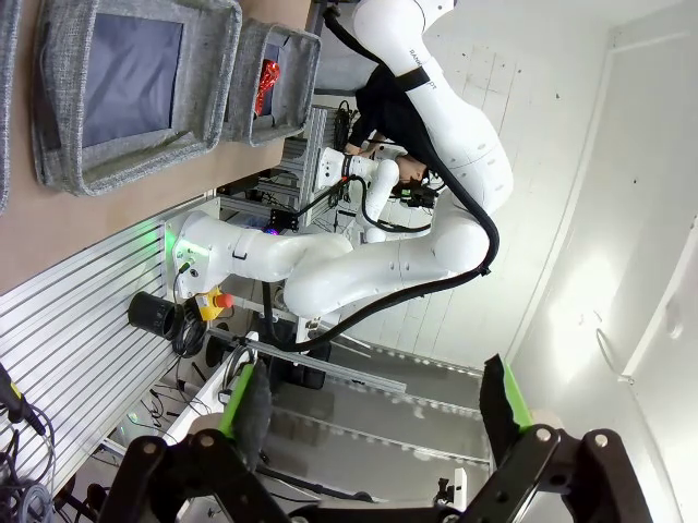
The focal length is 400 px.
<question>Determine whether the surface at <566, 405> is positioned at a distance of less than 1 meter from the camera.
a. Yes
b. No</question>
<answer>b</answer>
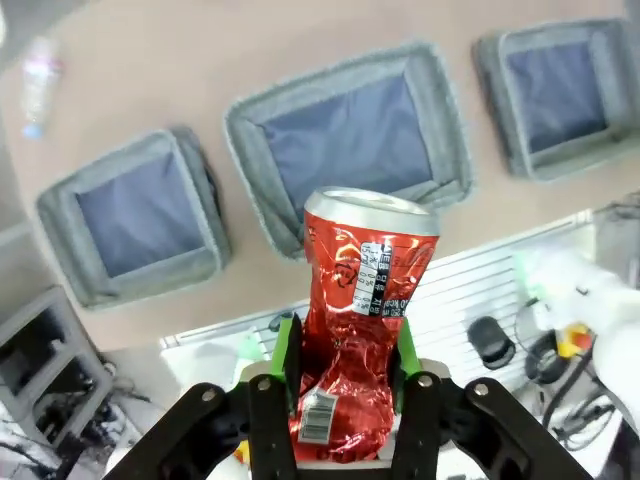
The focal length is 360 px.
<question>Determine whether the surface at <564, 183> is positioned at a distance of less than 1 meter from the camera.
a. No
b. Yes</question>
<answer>b</answer>
